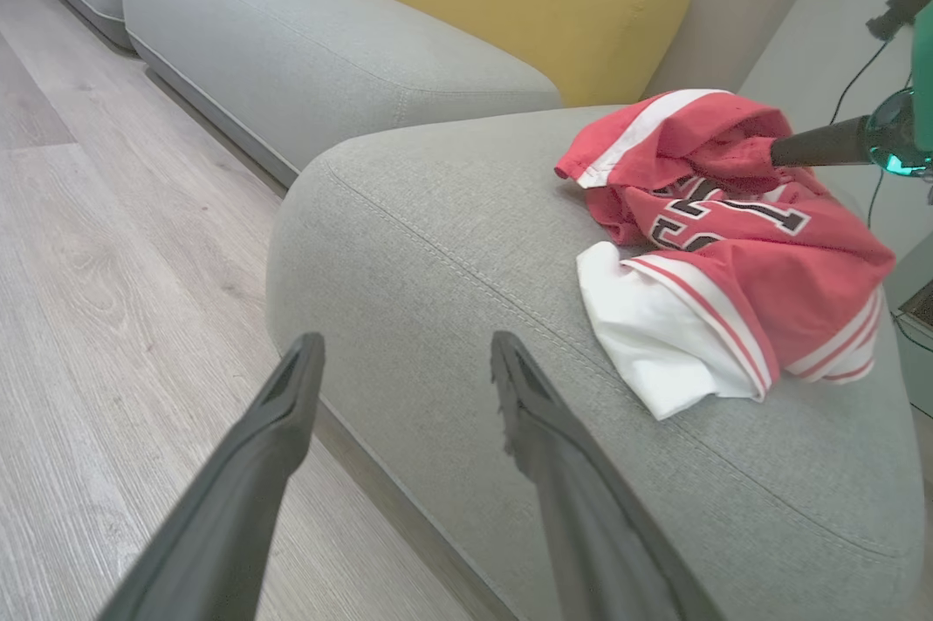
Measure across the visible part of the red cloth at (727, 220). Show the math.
Real size ~ 23.4 cm
Endpoints: (635, 104), (854, 380)
Size in pixels = sqrt((854 - 635)**2 + (380 - 104)**2) = 352 px
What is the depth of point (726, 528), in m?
0.23
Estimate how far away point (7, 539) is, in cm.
38.1
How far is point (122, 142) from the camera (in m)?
0.95
